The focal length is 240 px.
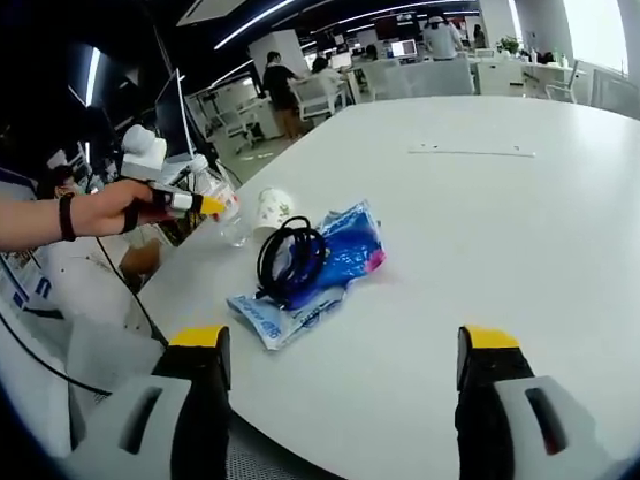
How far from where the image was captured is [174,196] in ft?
0.987

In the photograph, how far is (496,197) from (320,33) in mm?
3858

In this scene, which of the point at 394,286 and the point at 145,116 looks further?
the point at 145,116

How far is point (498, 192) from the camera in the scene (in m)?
0.309

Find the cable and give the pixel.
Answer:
[287,258]

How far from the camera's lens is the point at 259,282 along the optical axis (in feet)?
1.068

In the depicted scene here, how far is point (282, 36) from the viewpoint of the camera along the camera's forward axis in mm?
3919

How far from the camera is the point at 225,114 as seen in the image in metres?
4.240

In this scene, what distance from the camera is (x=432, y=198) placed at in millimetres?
359

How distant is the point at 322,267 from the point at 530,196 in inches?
13.52

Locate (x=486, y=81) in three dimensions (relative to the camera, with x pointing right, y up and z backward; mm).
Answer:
(2019, 1920, -1970)

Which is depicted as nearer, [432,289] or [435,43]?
[432,289]

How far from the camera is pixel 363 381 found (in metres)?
0.200

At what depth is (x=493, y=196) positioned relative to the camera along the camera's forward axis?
1.012ft

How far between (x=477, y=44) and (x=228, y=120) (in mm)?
5658

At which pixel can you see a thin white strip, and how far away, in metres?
[472,149], 0.429 metres

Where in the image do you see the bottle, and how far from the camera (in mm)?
(228, 223), 410 mm

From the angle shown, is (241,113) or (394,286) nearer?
(394,286)

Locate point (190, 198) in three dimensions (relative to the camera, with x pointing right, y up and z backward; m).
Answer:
(-0.194, 0.058, -0.322)

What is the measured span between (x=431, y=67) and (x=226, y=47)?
5437mm
